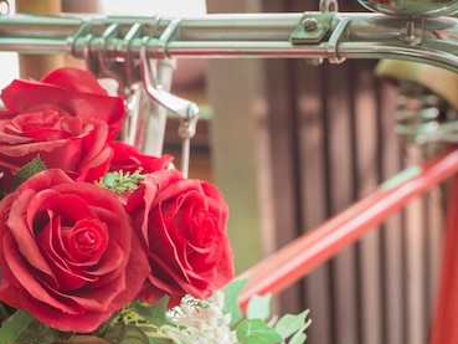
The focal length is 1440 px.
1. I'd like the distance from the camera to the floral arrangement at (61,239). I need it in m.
About 0.823 m
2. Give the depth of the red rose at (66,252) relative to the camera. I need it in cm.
About 82.5 cm
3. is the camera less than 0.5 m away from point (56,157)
No
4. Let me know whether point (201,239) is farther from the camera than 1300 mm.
No
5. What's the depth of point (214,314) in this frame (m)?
About 0.893 m
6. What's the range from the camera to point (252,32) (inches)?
About 36.9 in
